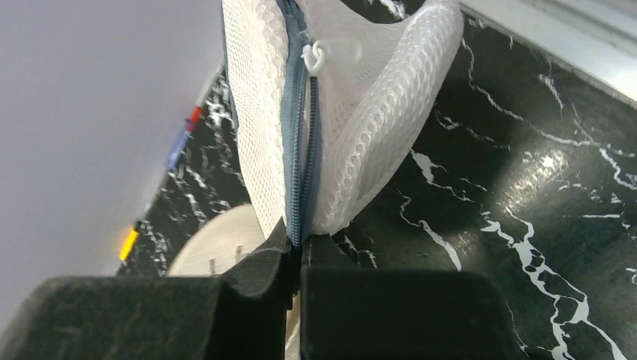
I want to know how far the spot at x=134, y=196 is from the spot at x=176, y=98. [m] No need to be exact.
The distance is about 0.20 m.

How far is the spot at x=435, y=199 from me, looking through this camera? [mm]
Roughly 264 mm.

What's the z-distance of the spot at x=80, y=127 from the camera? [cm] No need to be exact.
Somewhere near 41 cm.

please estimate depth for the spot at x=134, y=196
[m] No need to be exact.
0.55 m, roughly.

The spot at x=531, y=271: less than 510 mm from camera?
yes

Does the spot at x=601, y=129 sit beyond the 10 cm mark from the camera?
yes

